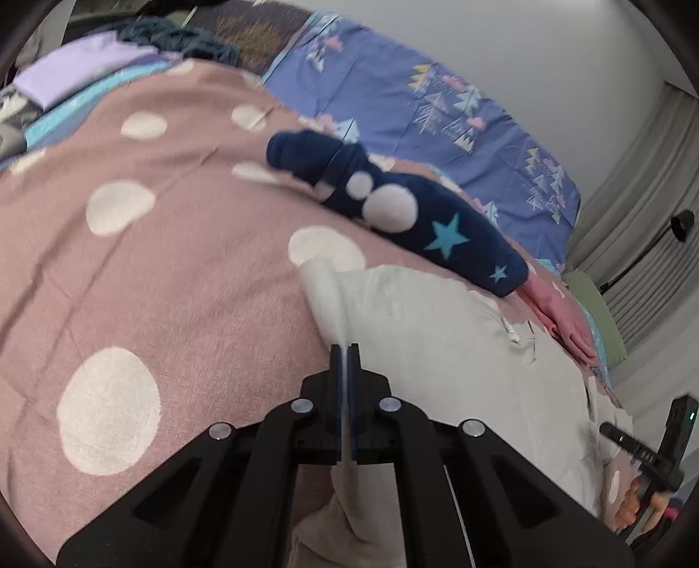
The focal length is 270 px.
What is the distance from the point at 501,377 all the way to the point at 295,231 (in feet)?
0.750

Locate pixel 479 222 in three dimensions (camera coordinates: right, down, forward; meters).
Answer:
(0.169, -0.077, 0.305)

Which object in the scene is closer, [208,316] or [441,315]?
[208,316]

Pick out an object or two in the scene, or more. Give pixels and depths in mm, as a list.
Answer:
- pale grey-green cotton garment (437, 332): 208 mm
- dotted pink bedspread (131, 271): 136 mm

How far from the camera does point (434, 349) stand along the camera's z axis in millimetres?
193

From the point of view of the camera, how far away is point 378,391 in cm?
9.3

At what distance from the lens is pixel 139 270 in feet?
0.456

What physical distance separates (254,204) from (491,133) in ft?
3.245

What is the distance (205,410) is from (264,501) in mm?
80

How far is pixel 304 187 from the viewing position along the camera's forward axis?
33.2cm

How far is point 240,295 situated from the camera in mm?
158

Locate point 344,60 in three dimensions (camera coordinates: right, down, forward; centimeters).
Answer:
(-0.4, -74.0, 66.9)

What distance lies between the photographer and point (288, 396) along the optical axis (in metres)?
0.129

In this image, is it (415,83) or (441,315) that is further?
(415,83)

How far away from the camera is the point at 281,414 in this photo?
7.5cm

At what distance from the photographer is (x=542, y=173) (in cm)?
87.9

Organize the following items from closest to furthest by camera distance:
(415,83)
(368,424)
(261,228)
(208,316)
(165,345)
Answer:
(368,424) → (165,345) → (208,316) → (261,228) → (415,83)

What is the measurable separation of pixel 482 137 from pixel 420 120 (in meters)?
0.260
